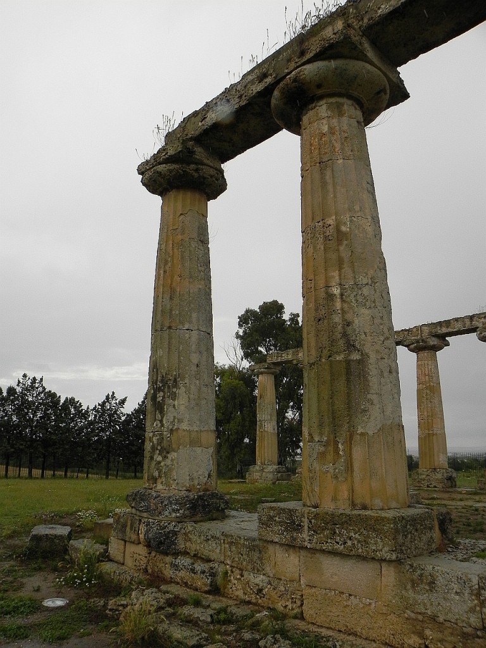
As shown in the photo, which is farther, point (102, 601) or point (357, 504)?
point (102, 601)

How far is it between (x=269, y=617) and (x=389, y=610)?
4.13ft

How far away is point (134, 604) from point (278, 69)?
273 inches

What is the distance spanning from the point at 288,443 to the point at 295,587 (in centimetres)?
3625

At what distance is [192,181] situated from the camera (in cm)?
782

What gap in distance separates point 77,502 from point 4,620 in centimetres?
1053

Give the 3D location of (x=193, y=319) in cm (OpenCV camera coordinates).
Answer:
(-78, -7, 728)

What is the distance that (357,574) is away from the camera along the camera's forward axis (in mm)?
4129

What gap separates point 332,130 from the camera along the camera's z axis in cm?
550

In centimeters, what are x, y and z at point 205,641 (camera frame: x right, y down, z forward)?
(-34, 295, 423)

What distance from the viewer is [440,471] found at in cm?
1988

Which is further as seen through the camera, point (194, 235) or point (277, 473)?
point (277, 473)

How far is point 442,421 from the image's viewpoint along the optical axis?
2088 cm

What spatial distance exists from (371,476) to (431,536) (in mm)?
752

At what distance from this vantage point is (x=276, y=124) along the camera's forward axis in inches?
280

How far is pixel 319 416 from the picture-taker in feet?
15.7

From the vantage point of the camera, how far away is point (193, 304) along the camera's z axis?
735 centimetres

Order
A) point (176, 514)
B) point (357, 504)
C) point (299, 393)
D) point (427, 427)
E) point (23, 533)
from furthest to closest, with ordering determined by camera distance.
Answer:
point (299, 393) → point (427, 427) → point (23, 533) → point (176, 514) → point (357, 504)

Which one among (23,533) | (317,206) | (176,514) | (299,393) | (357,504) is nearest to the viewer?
(357,504)

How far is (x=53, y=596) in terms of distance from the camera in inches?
234

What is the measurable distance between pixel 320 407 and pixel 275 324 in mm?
37124

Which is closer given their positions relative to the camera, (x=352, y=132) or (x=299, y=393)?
(x=352, y=132)

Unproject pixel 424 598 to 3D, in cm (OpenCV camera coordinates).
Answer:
(148, 224, 372)
